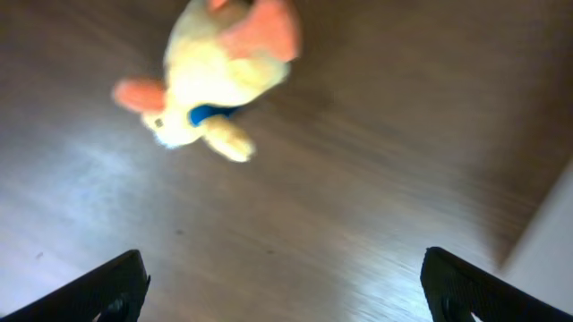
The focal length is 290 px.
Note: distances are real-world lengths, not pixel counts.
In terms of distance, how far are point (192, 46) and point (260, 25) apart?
4.3 centimetres

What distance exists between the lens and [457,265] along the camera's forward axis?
78mm

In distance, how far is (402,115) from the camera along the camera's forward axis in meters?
0.225

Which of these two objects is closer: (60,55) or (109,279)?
(109,279)

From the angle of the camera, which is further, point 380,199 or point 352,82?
point 380,199

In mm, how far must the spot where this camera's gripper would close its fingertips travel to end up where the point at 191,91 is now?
130

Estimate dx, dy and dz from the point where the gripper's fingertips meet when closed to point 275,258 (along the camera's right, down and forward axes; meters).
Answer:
(-0.011, 0.059, 0.185)

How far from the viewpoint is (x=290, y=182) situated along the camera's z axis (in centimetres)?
25.5

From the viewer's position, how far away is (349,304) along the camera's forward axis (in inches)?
11.09

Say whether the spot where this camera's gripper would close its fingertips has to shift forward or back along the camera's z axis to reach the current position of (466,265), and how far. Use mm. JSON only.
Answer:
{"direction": "back", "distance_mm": 17}

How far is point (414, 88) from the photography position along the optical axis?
218 millimetres

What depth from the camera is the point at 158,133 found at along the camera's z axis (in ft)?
0.697

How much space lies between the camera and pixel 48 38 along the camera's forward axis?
251 millimetres

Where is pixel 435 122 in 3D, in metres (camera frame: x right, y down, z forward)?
(0.114, -0.030, 0.222)

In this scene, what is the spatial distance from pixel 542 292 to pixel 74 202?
1.466 ft

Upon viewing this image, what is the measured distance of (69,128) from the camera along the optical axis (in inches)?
10.78

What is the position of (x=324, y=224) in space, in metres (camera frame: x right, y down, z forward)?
(0.033, 0.056, 0.261)

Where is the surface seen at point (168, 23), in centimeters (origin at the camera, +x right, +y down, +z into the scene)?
(-9.6, -11.1, 23.2)

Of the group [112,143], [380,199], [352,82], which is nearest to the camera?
[352,82]

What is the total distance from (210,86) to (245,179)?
105mm

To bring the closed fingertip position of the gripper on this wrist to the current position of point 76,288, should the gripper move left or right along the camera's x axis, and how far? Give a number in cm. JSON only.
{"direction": "left", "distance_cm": 4.8}

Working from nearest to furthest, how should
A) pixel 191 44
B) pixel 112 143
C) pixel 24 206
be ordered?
pixel 191 44, pixel 112 143, pixel 24 206

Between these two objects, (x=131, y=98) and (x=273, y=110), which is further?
(x=273, y=110)

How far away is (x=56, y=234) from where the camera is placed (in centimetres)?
31.6

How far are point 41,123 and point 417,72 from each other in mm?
341

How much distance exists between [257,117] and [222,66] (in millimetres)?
79

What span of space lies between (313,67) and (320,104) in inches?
1.12
